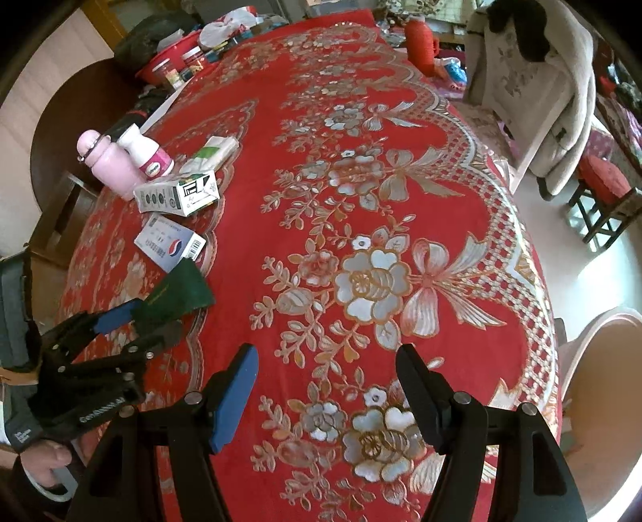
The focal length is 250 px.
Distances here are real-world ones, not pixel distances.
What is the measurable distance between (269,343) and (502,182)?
0.237m

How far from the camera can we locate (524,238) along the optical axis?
0.140 meters

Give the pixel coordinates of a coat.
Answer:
(537, 88)

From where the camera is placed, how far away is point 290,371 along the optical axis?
0.496 feet

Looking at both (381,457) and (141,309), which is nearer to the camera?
(381,457)

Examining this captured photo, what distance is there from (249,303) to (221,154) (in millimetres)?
197

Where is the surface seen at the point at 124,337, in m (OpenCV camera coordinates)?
(-0.224, 0.059, 0.209)

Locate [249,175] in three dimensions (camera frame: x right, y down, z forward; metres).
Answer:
(-0.078, -0.116, 0.236)

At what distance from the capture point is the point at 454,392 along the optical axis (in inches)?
2.92

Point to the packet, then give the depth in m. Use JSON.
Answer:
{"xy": [177, 291], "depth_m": 0.178}

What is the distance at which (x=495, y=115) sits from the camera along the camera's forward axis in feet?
1.770

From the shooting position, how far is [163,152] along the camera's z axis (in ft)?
0.937

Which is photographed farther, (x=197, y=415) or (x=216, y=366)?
(x=216, y=366)

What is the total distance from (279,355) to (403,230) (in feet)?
0.396

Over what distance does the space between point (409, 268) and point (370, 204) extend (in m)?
0.062

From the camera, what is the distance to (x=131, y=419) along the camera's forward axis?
0.185 feet

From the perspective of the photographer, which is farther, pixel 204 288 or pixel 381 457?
pixel 204 288

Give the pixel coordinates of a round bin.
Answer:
[602, 398]

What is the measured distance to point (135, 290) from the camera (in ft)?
0.748

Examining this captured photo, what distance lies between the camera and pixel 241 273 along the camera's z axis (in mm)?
190
